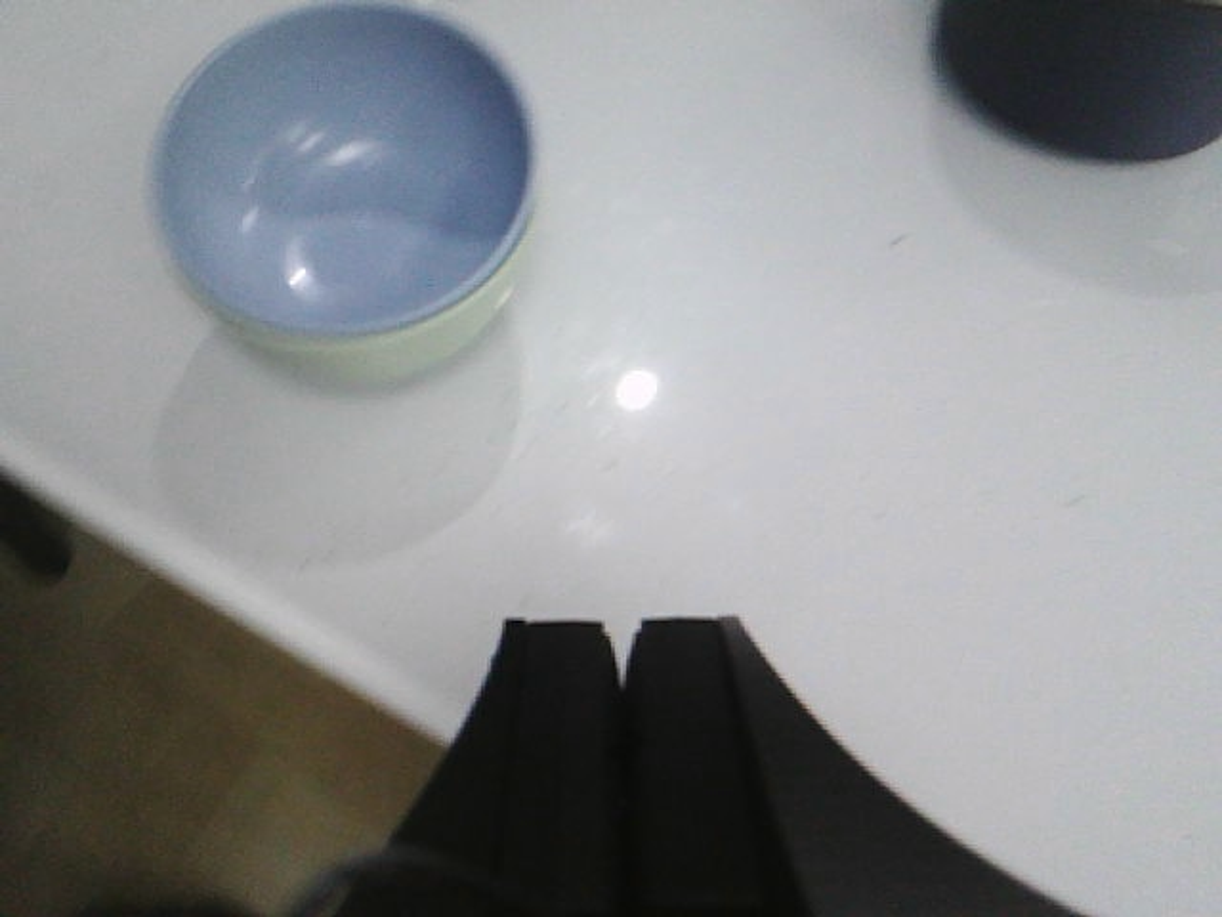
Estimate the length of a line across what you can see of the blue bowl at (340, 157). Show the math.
Real size: about 13.1 cm
Opposite edges: (153, 172), (529, 172)
Size in pixels = 529 - 153 = 376 px
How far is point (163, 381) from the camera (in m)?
0.378
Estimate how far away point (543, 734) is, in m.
0.090
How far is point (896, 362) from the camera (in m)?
0.392
